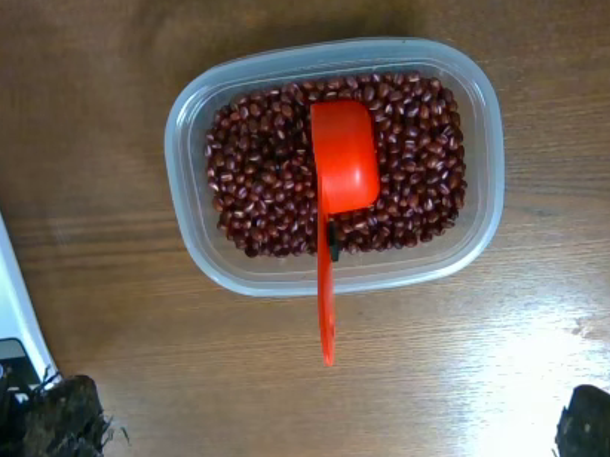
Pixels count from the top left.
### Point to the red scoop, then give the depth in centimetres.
x=345, y=158, 23.1 centimetres

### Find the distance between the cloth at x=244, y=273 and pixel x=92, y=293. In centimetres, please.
I don't see any cloth in this image.

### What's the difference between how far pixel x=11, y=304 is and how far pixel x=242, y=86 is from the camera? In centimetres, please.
8.7 centimetres

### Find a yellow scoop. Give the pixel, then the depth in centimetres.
I don't see a yellow scoop.

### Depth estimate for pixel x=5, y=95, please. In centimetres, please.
31.2 centimetres

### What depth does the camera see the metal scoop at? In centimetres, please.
This photo doesn't show any metal scoop.

